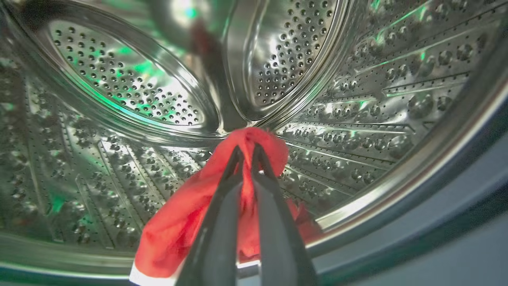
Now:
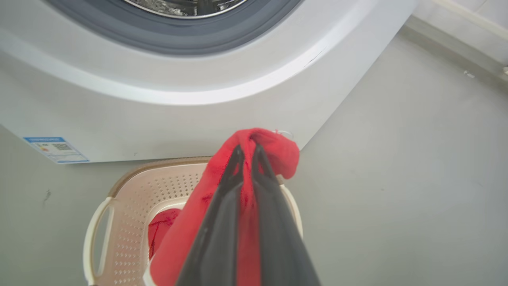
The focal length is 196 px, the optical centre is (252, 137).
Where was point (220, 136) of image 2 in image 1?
out of view
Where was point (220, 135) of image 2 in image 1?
out of view
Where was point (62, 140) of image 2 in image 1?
out of view
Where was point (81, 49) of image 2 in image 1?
out of view
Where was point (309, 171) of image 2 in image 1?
out of view
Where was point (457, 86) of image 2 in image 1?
out of view
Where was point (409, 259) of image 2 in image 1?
out of view
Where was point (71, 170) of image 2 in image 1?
out of view
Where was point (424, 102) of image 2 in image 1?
out of view
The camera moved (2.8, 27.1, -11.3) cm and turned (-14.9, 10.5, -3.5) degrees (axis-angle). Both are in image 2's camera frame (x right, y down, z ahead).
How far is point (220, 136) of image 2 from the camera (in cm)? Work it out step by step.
Same point in image 1: out of view, so can't triangulate
Depth ≈ 42.8 cm
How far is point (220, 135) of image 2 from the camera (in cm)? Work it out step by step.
Same point in image 1: out of view, so can't triangulate
Depth ≈ 42.5 cm
